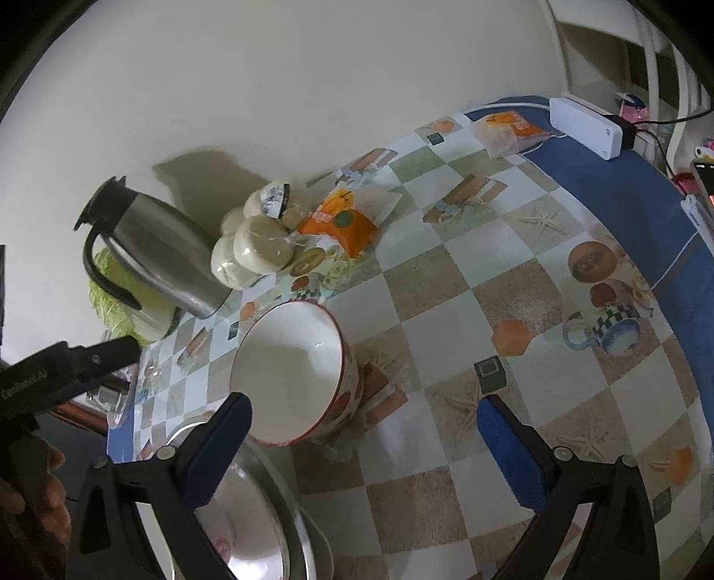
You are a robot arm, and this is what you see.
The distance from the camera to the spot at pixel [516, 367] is 17.2 centimeters.
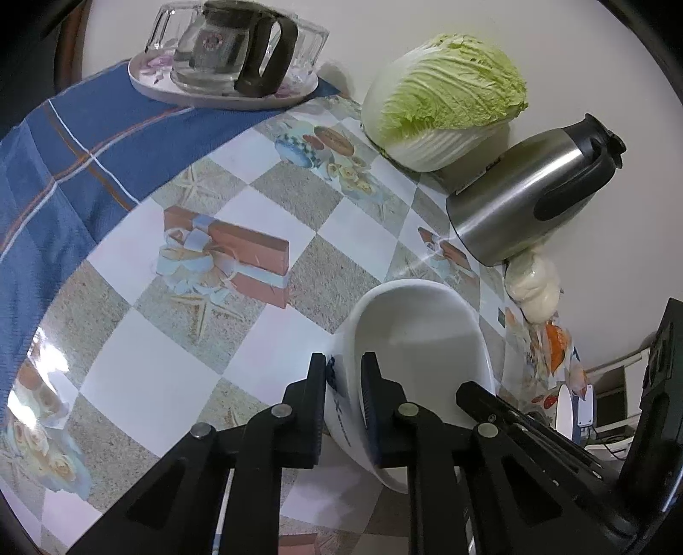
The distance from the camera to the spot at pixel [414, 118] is 22.0 centimeters.
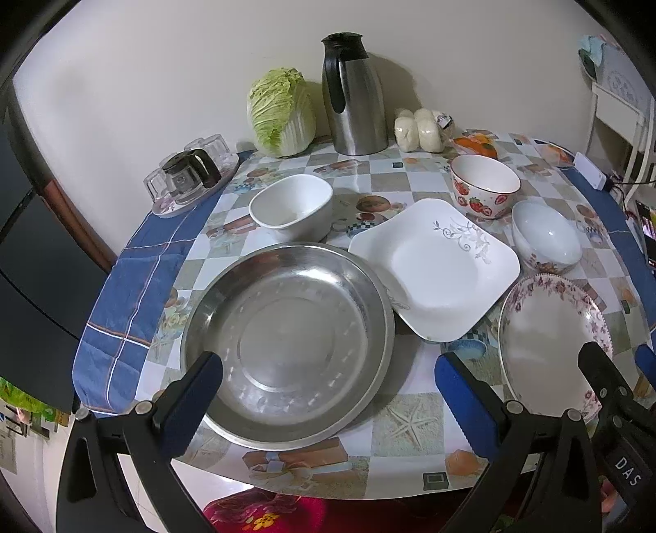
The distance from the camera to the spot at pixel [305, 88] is 41.4 centimeters.
